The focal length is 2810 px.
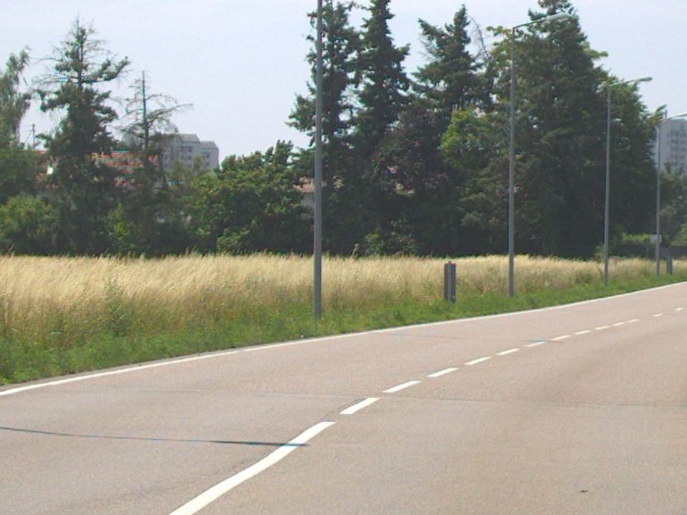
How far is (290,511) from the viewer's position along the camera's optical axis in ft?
52.8

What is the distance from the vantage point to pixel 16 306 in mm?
34285

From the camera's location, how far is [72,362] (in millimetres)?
31723

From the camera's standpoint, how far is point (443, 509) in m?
16.4

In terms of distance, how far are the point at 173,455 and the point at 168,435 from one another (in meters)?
1.97

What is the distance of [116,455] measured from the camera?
65.5 ft

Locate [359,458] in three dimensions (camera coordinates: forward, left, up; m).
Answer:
(19.97, -0.11, -1.42)

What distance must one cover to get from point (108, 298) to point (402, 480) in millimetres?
21515

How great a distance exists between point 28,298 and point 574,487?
722 inches

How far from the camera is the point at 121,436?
21.7 m

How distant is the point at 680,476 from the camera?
19.0m

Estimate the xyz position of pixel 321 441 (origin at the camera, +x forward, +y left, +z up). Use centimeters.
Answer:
(2165, 17, -141)

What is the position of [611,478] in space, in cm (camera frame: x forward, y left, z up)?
(1868, -178, -147)

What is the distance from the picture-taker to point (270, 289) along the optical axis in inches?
2053

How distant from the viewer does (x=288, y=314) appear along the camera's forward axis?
4682 centimetres

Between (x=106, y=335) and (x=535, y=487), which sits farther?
(x=106, y=335)

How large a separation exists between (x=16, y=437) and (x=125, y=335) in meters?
17.4

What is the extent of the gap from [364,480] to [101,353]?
52.3ft

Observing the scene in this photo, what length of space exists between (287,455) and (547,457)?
6.16 ft
